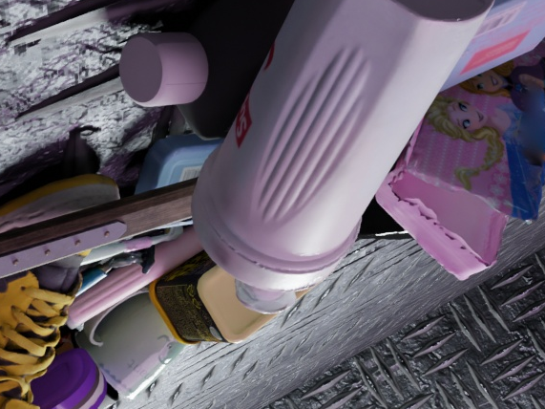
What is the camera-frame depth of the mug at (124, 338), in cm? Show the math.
Opposite edges: (113, 397), (186, 346)
Physical size across the view ≈ 8.4 cm
Apparent size = √((186 − 113)² + (397 − 346)²) = 89 px
Focal length ≈ 880 px
Depth = focal length × physical size ÷ apparent size = 880 × 8.4 ÷ 89 = 83.1 cm
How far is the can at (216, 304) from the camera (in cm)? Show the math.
Opposite edges: (165, 274), (243, 341)
Physical size across the view ≈ 9.1 cm
Apparent size = √((243 − 165)² + (341 − 274)²) = 103 px
Depth = focal length × physical size ÷ apparent size = 880 × 9.1 ÷ 103 = 77.7 cm
